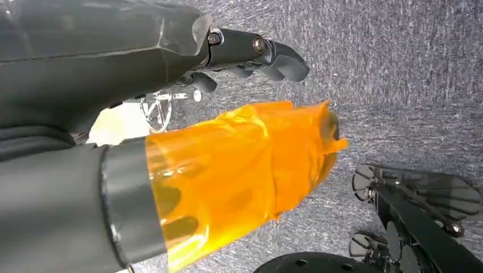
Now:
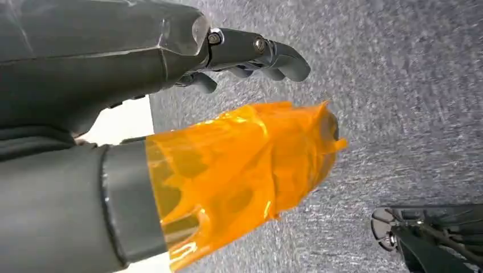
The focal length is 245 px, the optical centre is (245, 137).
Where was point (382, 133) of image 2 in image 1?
[386, 99]
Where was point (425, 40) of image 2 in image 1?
[460, 13]
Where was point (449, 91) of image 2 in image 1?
[463, 71]
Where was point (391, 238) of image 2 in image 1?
[369, 191]
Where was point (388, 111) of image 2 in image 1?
[398, 79]
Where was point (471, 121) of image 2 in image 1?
[471, 104]
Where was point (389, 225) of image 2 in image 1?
[369, 181]
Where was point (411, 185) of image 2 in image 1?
[398, 150]
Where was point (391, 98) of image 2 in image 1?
[405, 66]
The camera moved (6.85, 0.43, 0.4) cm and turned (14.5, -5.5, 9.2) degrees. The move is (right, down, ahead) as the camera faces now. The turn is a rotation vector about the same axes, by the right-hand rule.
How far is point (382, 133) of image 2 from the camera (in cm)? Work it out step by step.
Match in image 1: (386, 99)
Lens distortion: small
Without the rotation = (386, 99) rotated by (-14.5, 5.5, -9.2) degrees = (413, 136)
Parallax in x = 413 - 382 = 31 px
Pixels from centre = 413 - 245 = 168 px
Depth = (focal length * move right - pixels from centre * move ahead) / parallax = (245 * 6.85 - 168 * 0.4) / 31 = (1678.25 - 67.2) / 31 = 1611.05 / 31 = 52.0 cm
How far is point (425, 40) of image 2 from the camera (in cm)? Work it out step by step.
Match in image 1: (460, 13)
Lens distortion: small
Without the rotation = (460, 13) rotated by (-14.5, 5.5, -9.2) degrees = (460, 44)
Parallax in x = 460 - 425 = 35 px
Pixels from centre = 460 - 245 = 215 px
Depth = (focal length * move right - pixels from centre * move ahead) / parallax = (245 * 6.85 - 215 * 0.4) / 35 = (1678.25 - 86) / 35 = 1592.25 / 35 = 45.5 cm
